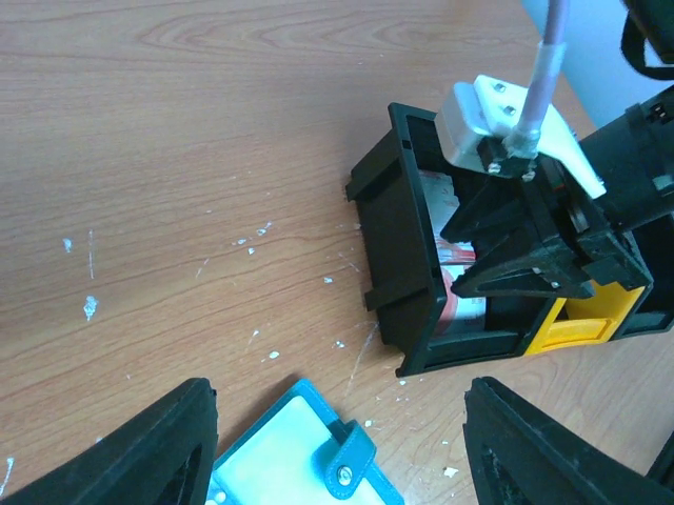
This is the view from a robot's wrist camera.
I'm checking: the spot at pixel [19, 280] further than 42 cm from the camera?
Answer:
no
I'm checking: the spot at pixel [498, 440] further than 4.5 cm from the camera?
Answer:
yes
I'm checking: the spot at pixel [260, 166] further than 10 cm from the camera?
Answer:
yes
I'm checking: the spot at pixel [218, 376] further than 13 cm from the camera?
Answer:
yes
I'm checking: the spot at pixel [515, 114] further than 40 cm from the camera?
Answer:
no
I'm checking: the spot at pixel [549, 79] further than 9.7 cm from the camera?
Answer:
yes
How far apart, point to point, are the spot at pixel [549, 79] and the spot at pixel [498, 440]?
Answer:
13.9 cm
